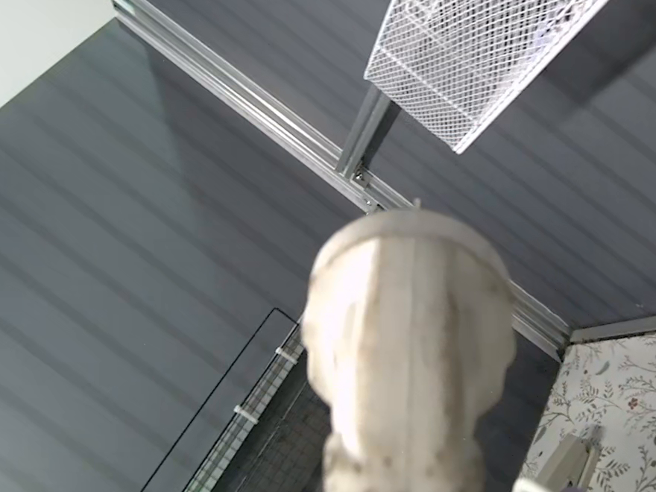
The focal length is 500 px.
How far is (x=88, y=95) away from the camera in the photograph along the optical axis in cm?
86.0

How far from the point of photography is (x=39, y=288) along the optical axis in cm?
78.4

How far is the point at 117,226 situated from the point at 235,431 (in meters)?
0.33

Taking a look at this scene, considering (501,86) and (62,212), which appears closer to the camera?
(501,86)

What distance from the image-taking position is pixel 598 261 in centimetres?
63.2

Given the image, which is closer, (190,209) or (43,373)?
(43,373)

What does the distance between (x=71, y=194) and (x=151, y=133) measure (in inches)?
5.62

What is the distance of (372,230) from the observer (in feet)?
0.23

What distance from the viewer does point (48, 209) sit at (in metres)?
0.81

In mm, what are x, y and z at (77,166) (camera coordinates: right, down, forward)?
(-374, -120, 831)

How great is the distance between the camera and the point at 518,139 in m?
0.55

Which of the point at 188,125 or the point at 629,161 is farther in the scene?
the point at 188,125

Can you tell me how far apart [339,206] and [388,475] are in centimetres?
81.2

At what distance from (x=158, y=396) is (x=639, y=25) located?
0.72 m

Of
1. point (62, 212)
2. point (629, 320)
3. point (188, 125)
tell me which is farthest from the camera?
point (188, 125)

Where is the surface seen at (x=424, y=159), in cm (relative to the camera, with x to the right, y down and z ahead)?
(14.3, -12.0, 71.0)

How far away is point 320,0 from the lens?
22.71 inches

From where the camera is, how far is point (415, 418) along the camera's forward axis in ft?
0.19

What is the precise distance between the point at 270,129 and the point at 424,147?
0.30m

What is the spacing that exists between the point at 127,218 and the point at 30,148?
0.579 ft

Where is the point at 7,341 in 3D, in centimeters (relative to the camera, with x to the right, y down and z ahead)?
(-41.5, 11.0, 76.3)

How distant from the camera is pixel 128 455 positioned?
0.75m

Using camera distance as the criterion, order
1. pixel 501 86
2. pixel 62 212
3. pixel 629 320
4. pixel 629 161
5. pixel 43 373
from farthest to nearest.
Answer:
pixel 62 212, pixel 43 373, pixel 629 320, pixel 629 161, pixel 501 86
